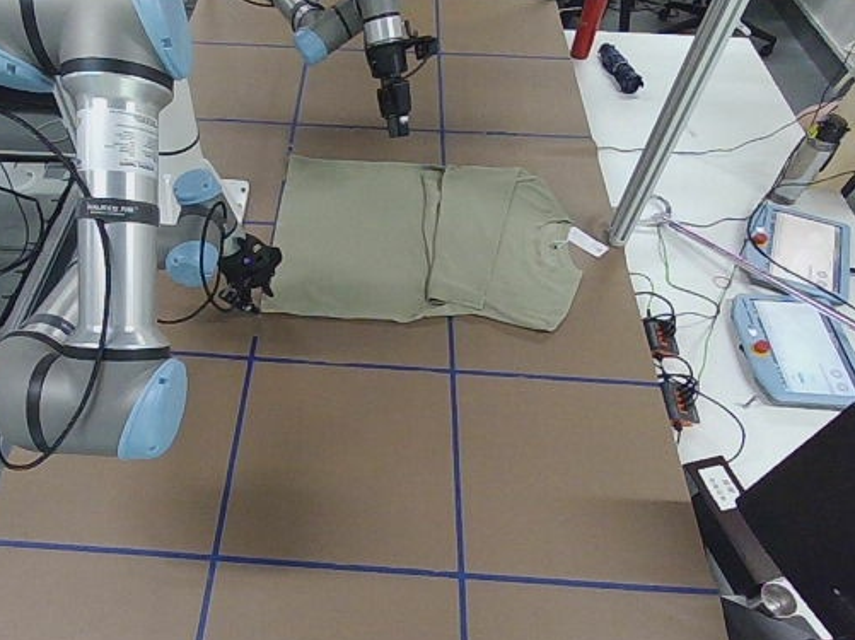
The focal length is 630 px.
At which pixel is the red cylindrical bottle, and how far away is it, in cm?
(594, 7), 198.2 cm
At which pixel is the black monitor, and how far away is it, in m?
(818, 512), 0.864 m
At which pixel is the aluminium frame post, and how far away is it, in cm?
(726, 9), 102.1 cm
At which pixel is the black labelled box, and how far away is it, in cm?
(743, 569), 106.5 cm
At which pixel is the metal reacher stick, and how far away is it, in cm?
(763, 272), 149.9 cm
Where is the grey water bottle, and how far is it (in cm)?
(813, 154), 156.5 cm
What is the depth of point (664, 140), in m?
1.210
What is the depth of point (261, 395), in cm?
119.9
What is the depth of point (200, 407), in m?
1.187
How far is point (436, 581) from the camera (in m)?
1.000
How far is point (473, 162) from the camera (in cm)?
162.0
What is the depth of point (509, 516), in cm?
106.2
